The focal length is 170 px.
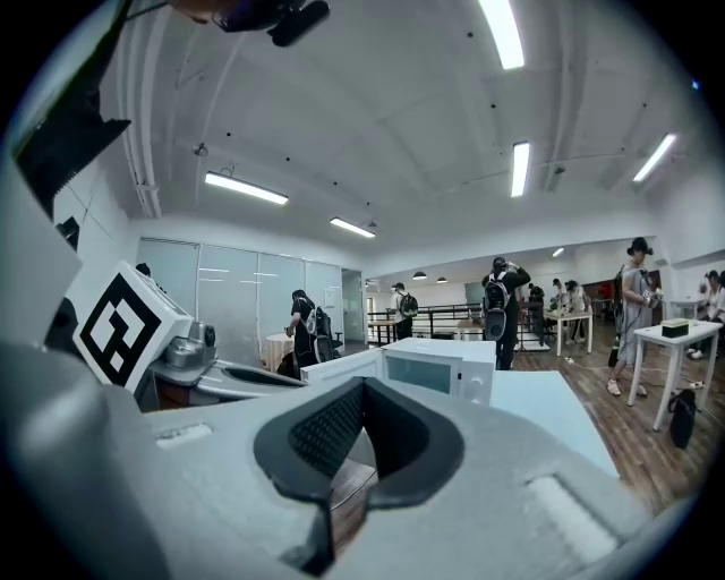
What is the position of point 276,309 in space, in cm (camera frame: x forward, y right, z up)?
(317.9, -175.4, -34.7)

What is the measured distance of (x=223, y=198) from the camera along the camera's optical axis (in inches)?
95.75

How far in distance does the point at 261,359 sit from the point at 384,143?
4.214 meters

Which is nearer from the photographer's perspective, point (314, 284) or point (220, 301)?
point (220, 301)

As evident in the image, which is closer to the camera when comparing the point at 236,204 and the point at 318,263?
the point at 236,204

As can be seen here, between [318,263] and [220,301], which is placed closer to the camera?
[220,301]

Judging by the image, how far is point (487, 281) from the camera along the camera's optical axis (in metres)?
2.177

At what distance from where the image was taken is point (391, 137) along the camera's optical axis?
2.012m

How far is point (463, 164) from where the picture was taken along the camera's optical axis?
239.4cm

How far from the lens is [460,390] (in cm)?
45.1

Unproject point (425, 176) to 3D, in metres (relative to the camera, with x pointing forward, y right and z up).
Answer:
(2.813, 1.147, 2.223)

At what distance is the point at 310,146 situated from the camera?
205.8 cm

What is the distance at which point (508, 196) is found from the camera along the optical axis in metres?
2.791

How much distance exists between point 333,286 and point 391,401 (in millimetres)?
4322

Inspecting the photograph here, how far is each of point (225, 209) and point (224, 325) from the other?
7.081 feet

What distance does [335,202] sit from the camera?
351.3 cm

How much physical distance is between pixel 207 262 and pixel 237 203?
1282 mm

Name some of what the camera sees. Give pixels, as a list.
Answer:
- microwave (442,369)
